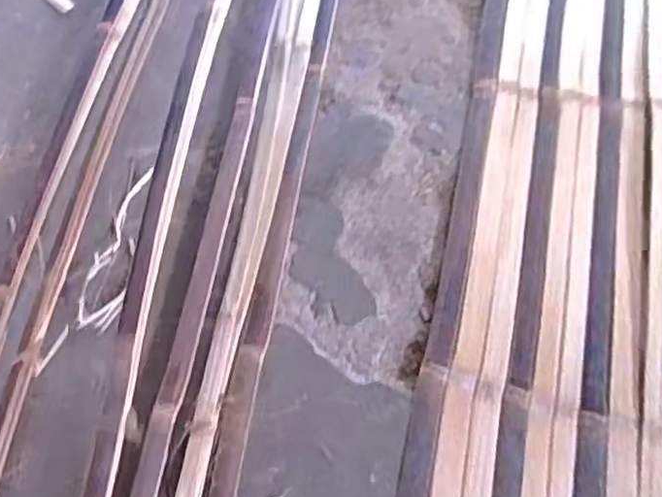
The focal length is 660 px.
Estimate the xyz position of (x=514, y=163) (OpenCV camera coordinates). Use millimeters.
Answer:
(209, -104, 863)

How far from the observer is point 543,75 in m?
0.94

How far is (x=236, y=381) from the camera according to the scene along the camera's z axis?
2.145ft

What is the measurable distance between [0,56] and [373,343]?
64.0cm

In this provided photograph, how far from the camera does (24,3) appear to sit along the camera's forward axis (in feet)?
2.98

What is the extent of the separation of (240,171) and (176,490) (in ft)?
1.22

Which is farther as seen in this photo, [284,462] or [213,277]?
[213,277]

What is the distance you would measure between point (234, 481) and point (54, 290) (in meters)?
0.25

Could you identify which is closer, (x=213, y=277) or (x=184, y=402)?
(x=184, y=402)

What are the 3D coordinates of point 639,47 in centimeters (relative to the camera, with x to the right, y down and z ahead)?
(39.0, -26.9, 97.6)

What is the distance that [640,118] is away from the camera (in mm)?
906

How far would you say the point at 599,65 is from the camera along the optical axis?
95.0cm

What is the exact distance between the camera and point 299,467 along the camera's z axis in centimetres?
63.4

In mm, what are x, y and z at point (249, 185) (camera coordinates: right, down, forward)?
(-102, -75, 783)

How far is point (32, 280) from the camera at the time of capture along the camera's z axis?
25.52 inches

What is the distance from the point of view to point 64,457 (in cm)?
63.3

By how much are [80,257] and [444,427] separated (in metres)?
0.41

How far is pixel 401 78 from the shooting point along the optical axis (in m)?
0.92

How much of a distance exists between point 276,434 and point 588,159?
50.6cm

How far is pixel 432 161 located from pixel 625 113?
24.7 centimetres
